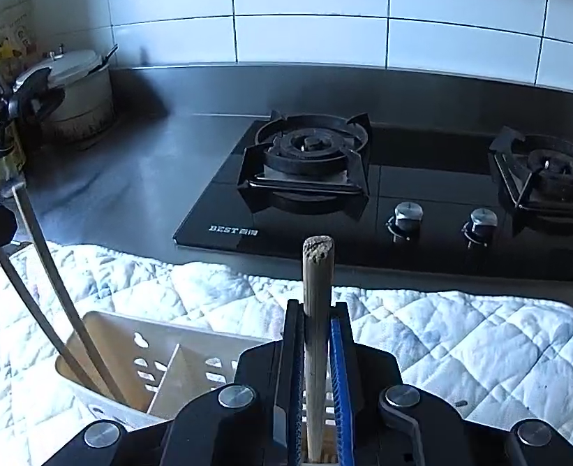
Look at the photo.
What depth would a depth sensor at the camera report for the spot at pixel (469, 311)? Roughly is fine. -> 43 centimetres
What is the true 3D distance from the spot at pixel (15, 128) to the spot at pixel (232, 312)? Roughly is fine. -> 64 centimetres
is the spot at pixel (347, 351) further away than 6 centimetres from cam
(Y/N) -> Y
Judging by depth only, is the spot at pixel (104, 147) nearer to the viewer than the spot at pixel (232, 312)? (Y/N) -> N
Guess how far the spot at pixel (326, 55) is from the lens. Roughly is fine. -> 85 centimetres
